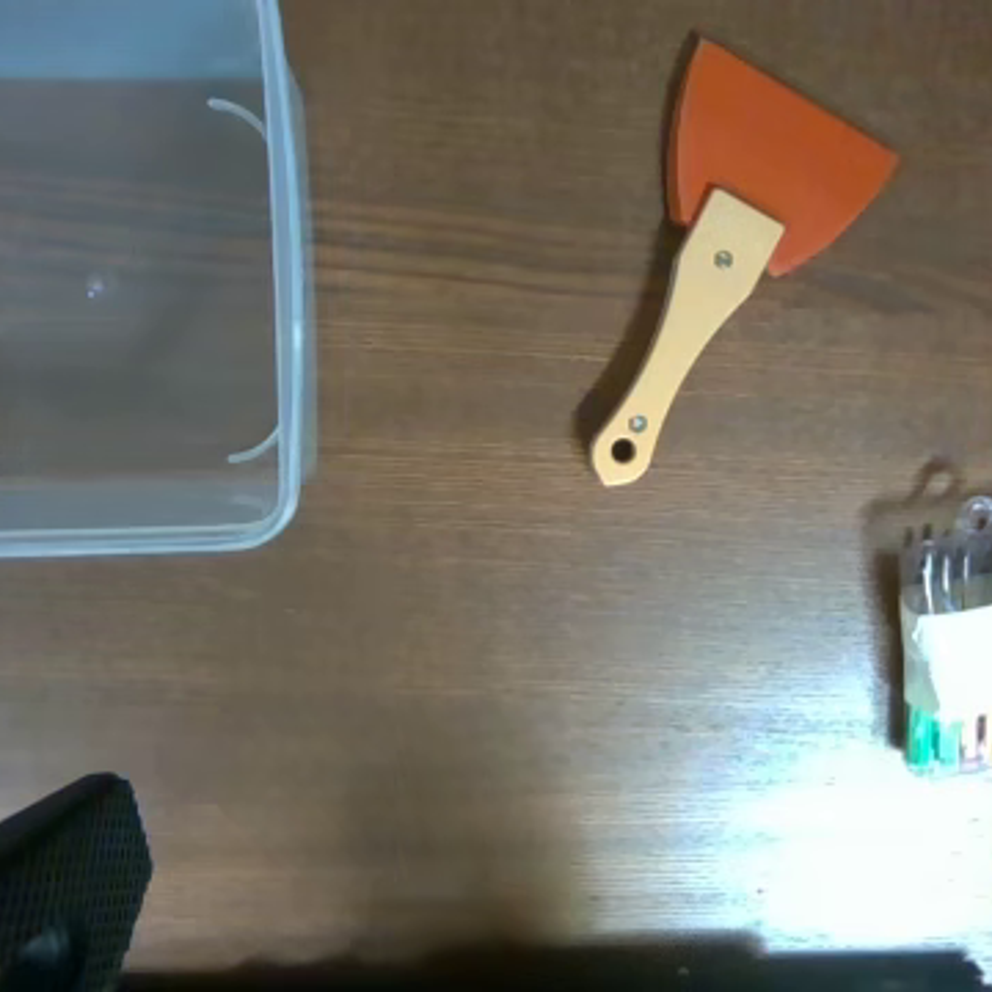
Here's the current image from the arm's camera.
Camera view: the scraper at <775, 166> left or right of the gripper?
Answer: right
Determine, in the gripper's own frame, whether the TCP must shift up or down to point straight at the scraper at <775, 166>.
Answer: up
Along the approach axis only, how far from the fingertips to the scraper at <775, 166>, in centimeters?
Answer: ~32.7 centimeters
